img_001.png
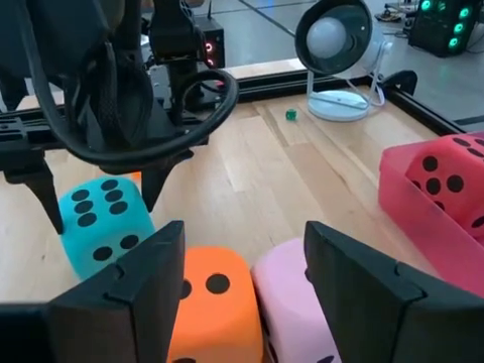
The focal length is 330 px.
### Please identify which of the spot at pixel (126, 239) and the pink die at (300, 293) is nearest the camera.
The pink die at (300, 293)

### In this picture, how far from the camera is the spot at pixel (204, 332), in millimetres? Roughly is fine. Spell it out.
Two hundred four millimetres

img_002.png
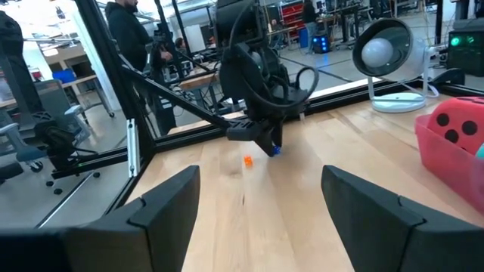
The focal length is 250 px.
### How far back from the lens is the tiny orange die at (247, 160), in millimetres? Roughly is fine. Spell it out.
Four hundred eighty-three millimetres

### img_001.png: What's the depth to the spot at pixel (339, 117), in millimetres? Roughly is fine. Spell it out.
Five hundred sixty millimetres

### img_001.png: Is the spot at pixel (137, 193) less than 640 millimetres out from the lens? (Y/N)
Y

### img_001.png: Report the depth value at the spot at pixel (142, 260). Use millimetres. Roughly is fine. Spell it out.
Seventy-four millimetres

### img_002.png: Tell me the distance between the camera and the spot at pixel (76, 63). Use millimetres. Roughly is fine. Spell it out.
Four thousand two hundred thirty-three millimetres

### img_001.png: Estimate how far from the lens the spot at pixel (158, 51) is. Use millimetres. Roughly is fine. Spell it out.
Five hundred twenty-five millimetres

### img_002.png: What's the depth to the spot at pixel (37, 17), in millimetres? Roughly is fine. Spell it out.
Three thousand eight hundred thirty-seven millimetres

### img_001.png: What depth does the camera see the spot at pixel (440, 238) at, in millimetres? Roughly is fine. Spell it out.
Three hundred seventeen millimetres

